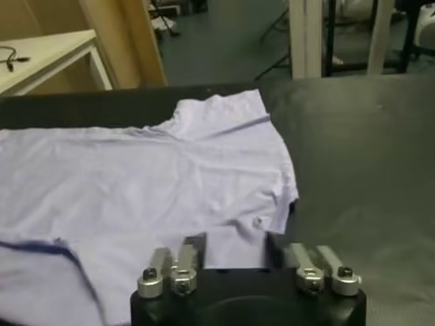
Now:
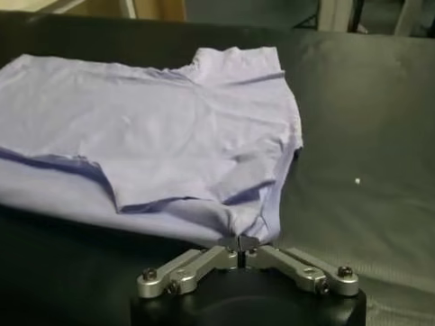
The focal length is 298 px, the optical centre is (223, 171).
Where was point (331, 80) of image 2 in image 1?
[310, 135]
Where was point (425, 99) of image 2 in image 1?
[421, 145]
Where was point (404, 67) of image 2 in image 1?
[389, 108]
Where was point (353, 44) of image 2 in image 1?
[329, 89]
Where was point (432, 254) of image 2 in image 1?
out of view
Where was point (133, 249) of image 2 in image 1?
out of view
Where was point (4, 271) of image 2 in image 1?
out of view
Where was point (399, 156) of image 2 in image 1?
[407, 229]
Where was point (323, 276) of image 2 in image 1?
on the gripper
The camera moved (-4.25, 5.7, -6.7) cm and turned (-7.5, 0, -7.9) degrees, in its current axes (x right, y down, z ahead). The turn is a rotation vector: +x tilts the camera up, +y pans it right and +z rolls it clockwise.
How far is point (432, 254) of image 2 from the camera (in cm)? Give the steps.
Match in image 1: out of view, so can't triangulate
Depth ~ 26.0 cm
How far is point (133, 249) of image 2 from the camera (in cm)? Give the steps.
Match in image 1: out of view, so can't triangulate
Depth ~ 28.6 cm
